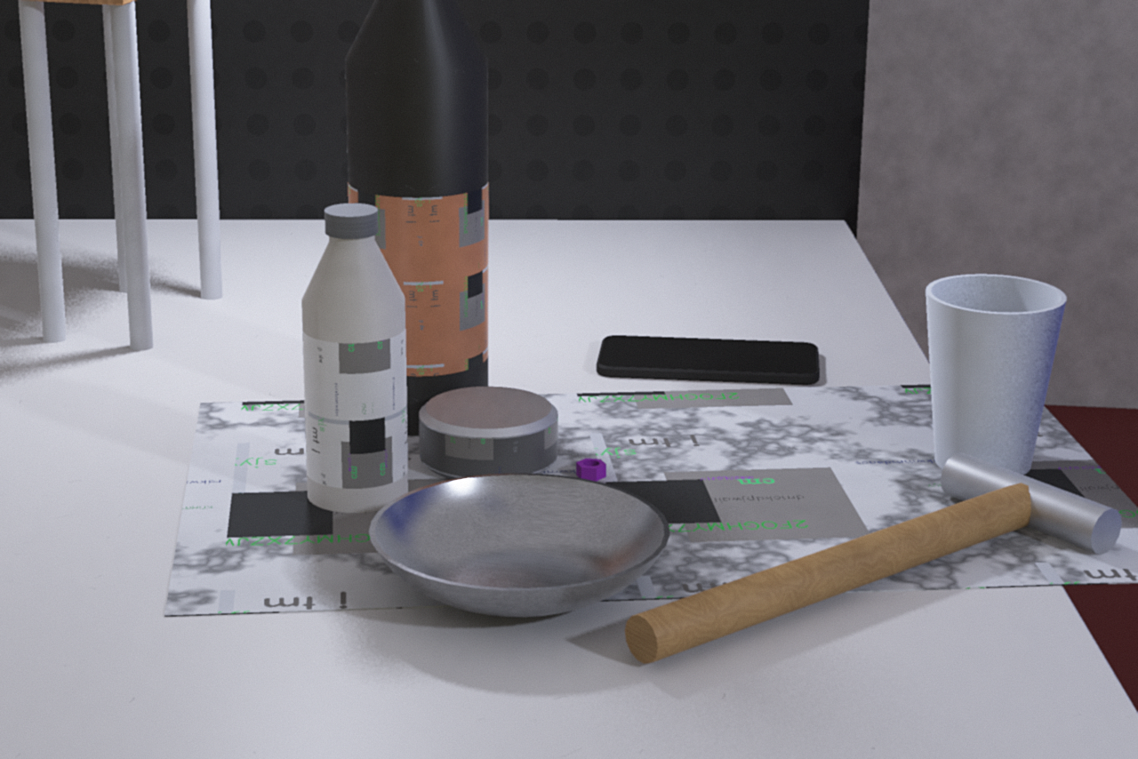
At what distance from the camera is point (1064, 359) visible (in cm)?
404.9

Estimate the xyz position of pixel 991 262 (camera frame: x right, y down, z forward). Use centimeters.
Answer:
(78.2, -21.6, 400.4)

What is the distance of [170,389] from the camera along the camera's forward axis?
1.454m

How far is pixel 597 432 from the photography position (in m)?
1.381

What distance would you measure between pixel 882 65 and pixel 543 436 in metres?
2.739

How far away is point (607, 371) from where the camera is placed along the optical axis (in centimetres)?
148.4

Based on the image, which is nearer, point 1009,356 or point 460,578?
point 460,578

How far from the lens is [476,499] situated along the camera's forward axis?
47.64 inches

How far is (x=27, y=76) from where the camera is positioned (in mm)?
1485

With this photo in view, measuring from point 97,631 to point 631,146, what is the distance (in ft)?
2.892

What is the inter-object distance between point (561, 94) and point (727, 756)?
96.1cm

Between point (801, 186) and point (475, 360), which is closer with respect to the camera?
point (475, 360)

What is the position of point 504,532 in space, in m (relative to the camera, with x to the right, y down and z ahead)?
(-0.036, 0.085, 1.203)

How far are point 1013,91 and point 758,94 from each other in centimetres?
216.0

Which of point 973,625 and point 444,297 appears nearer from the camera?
point 973,625

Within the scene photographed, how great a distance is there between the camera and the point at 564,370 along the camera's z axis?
4.922 ft

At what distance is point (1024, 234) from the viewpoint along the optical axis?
398.0 cm
